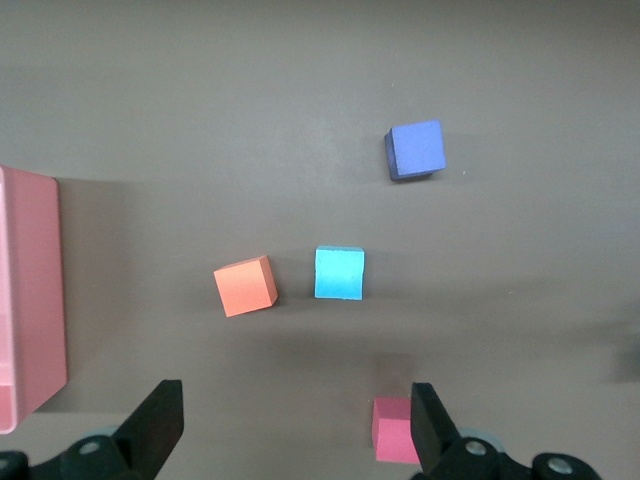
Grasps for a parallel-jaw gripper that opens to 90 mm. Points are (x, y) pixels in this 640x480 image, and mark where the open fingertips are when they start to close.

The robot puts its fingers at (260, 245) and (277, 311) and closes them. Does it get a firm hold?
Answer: Yes

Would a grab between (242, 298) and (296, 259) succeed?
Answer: No

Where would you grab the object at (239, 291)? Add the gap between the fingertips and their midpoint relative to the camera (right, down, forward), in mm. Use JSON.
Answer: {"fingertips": [[239, 255], [257, 312]], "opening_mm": 79, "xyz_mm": [-98, 52, 509]}

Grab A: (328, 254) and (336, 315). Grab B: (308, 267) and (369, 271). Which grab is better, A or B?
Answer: B

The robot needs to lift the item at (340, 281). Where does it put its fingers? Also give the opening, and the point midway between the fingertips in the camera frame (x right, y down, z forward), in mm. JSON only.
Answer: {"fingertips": [[308, 269], [369, 272]], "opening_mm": 79, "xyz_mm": [20, 35, 509]}

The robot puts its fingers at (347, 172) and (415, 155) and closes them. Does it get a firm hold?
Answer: No

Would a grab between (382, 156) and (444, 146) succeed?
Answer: Yes

